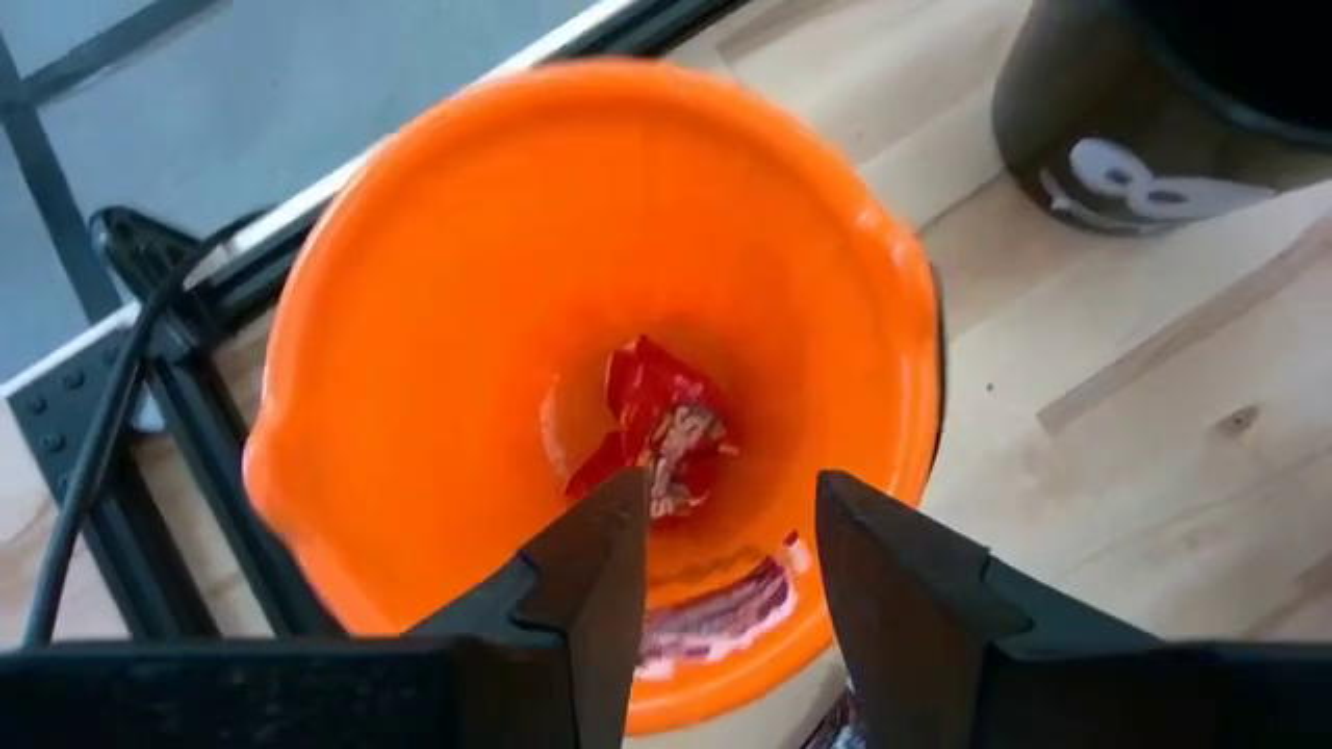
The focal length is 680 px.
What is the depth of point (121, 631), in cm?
29.5
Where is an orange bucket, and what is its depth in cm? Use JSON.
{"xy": [460, 313], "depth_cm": 22.5}
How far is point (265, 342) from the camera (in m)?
0.31
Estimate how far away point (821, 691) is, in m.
0.28
